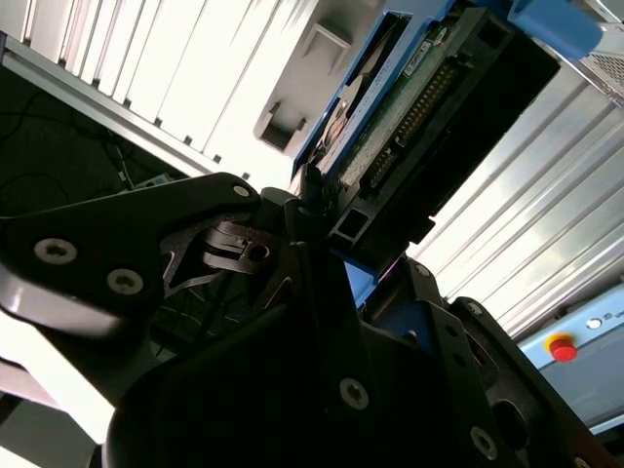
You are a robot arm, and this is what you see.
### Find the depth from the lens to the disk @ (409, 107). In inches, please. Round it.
4 inches.

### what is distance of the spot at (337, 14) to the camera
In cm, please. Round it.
37 centimetres.

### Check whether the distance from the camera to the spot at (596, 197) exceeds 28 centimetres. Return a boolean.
True

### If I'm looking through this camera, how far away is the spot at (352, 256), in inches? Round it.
5 inches.

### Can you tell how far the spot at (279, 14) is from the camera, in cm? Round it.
38 centimetres.

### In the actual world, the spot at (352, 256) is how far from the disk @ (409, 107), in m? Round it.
0.05 metres.

